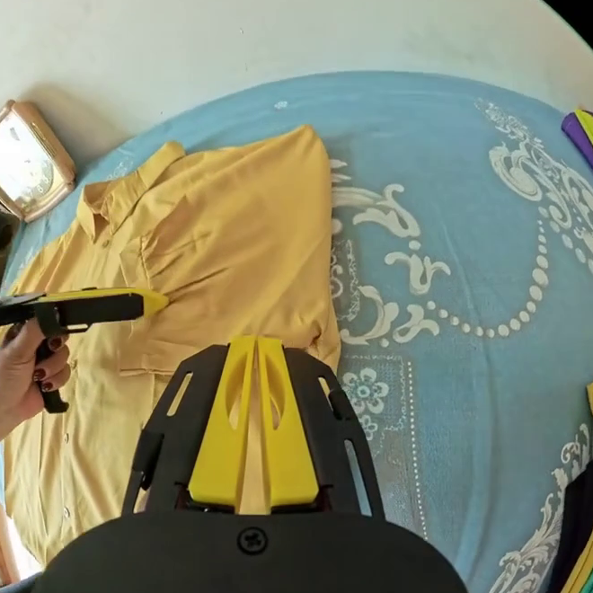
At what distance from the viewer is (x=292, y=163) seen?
0.28m

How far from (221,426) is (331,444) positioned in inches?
1.35

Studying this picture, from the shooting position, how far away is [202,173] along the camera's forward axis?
310mm

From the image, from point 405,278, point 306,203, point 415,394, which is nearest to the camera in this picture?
point 415,394

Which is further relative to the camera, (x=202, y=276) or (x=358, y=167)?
(x=358, y=167)

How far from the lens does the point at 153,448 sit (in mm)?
55

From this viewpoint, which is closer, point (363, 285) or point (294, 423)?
point (294, 423)

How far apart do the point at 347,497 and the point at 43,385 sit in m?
0.27

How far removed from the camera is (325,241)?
229 millimetres

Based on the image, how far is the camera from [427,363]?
179 millimetres

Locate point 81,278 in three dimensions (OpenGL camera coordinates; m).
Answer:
(-0.349, 0.048, -0.317)

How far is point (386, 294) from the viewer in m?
0.21

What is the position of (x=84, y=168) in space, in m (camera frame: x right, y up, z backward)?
(-0.592, 0.420, -0.527)

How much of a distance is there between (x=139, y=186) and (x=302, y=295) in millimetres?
325

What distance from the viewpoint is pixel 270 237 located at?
0.805 ft

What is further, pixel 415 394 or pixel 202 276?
pixel 202 276

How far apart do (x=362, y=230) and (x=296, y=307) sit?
104 mm

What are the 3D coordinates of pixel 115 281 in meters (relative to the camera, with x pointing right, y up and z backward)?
(-0.236, 0.029, -0.277)

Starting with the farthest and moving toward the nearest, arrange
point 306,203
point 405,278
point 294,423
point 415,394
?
1. point 306,203
2. point 405,278
3. point 415,394
4. point 294,423

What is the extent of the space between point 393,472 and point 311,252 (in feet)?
0.62

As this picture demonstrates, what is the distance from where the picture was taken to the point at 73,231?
36.5 cm

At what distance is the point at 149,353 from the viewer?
22.1cm

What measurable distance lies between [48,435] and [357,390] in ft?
1.41
